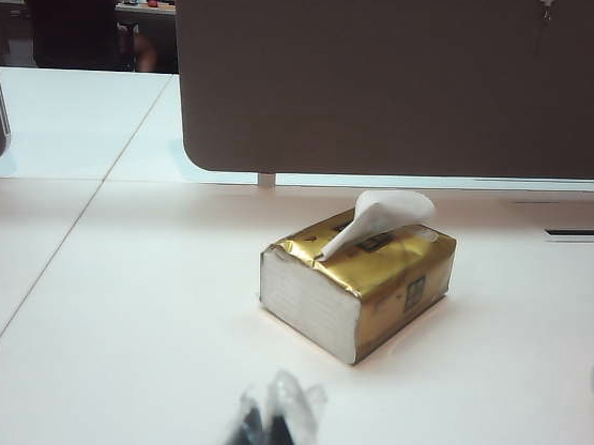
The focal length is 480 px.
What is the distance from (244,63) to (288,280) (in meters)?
0.29

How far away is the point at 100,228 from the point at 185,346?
212 millimetres

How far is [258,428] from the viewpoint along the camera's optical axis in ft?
0.94

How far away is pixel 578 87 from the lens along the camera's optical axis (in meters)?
0.60

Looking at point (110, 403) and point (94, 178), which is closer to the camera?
point (110, 403)

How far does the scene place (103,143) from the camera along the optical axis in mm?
742

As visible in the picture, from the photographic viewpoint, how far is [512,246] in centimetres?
52.2

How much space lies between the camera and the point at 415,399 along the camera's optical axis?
1.036 ft

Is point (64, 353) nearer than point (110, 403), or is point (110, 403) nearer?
point (110, 403)

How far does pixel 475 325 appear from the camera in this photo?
1.280 ft

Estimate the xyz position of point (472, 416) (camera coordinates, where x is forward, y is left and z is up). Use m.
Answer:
(0.305, -0.112, -0.124)

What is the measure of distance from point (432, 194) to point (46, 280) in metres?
0.46

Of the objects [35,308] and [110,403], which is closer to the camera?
[110,403]

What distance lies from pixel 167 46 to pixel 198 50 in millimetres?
2925

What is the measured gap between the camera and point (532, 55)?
57.9 centimetres

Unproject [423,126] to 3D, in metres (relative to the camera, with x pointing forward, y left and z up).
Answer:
(0.606, -0.158, 0.120)

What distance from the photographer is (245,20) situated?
1.731 feet

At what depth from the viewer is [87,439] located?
276mm

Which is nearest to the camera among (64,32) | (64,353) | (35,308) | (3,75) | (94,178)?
(64,353)

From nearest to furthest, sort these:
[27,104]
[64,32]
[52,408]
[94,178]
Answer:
[52,408] → [94,178] → [27,104] → [64,32]

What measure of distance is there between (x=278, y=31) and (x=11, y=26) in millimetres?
2929

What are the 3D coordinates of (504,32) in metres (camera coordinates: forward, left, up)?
(0.564, -0.240, 0.219)

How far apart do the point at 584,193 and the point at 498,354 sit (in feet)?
1.41
